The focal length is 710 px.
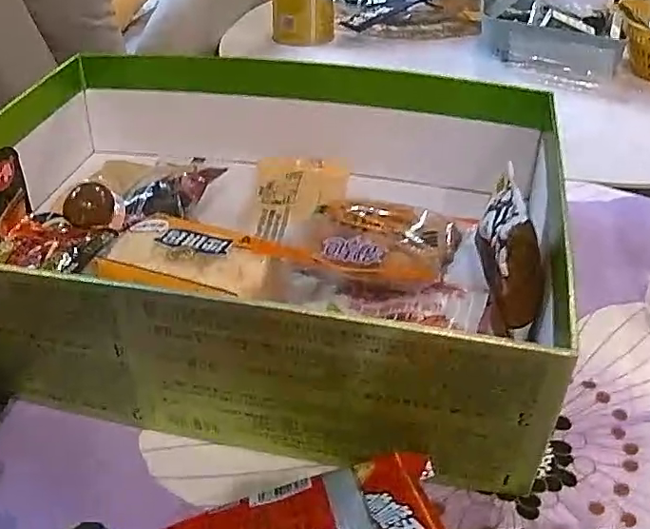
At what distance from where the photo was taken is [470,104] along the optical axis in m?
0.364

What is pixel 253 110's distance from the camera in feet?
1.289

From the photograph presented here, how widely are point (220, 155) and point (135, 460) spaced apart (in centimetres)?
21.5

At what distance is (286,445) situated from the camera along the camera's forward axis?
9.45 inches

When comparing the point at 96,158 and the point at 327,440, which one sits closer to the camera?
the point at 327,440

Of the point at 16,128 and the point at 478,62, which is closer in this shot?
the point at 16,128

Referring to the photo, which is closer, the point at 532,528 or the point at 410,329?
the point at 410,329

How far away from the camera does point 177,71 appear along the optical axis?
1.281ft

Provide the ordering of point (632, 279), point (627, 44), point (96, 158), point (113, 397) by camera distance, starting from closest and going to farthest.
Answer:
1. point (113, 397)
2. point (632, 279)
3. point (96, 158)
4. point (627, 44)

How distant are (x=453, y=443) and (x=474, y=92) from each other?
0.681 feet

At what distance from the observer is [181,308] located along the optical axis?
0.212m

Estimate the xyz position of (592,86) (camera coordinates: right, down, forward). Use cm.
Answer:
(32.2, -22.5, 80.3)

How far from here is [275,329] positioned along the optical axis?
20.9 cm

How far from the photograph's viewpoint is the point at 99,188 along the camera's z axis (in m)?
0.330

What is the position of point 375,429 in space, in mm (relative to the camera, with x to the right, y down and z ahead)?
(16, 53, 224)

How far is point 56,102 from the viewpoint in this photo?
383 millimetres

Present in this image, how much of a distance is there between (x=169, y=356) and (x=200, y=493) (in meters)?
0.049

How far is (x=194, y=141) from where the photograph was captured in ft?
1.344

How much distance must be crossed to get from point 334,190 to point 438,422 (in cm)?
18.4

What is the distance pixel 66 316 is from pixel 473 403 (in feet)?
0.445

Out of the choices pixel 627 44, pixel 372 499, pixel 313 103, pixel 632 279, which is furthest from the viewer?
pixel 627 44

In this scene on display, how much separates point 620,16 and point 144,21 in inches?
28.33

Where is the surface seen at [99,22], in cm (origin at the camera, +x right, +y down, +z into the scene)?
(-21.8, -24.0, 63.8)
